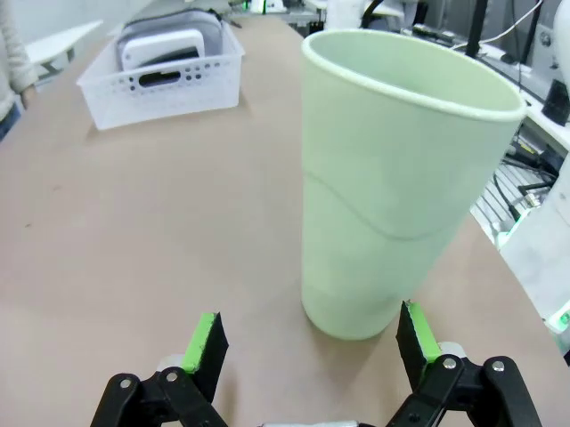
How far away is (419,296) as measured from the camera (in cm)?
21.4

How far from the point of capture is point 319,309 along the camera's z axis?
0.18 m

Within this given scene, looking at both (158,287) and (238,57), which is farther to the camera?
(238,57)

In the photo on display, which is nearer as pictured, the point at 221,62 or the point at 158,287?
the point at 158,287

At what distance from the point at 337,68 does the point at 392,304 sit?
12.1 cm

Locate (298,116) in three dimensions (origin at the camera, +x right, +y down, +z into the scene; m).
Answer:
(0.018, -0.131, 0.399)

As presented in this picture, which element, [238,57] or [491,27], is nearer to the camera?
[238,57]

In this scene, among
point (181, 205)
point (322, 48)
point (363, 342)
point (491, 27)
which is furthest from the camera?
point (491, 27)

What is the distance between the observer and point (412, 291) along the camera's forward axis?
155mm

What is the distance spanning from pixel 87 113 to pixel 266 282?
1.299 feet

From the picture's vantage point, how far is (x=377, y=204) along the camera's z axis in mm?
103

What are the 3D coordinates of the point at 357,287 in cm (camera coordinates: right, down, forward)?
(3.3, 3.2, 14.3)

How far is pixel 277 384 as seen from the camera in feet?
0.56

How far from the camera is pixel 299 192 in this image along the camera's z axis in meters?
0.29

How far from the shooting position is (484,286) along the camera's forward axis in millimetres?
218

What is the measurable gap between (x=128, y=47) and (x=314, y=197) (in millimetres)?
465

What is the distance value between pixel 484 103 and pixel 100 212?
29.9 cm

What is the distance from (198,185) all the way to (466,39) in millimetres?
1278

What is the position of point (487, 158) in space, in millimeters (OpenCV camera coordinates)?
(63, -19, 86)

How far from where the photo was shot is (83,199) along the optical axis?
274 mm

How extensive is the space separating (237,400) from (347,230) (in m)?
0.12

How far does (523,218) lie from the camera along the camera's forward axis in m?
0.36

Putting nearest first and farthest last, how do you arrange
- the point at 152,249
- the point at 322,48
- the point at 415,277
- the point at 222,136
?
the point at 322,48, the point at 415,277, the point at 152,249, the point at 222,136
